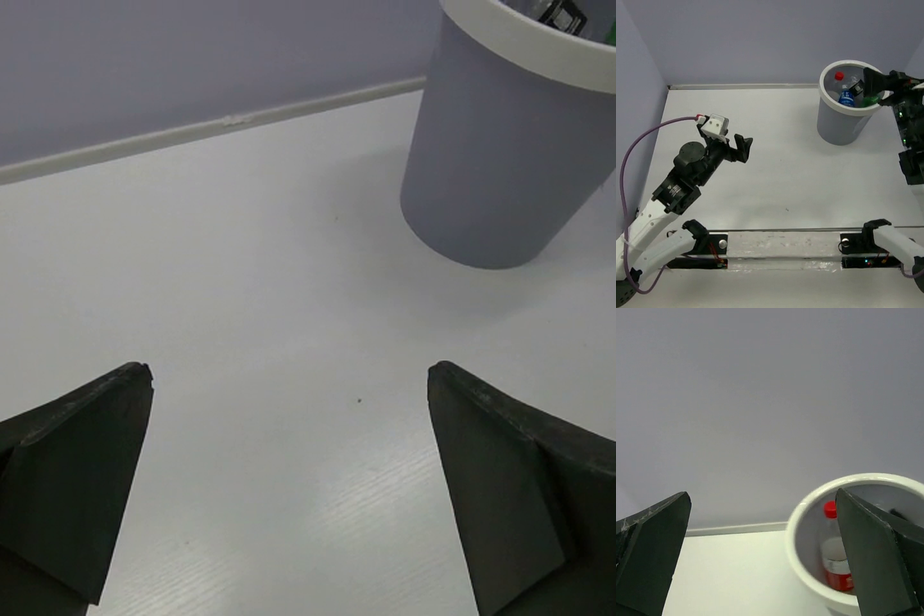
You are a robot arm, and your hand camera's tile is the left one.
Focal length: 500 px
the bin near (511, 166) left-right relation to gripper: right
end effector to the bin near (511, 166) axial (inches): 12.1
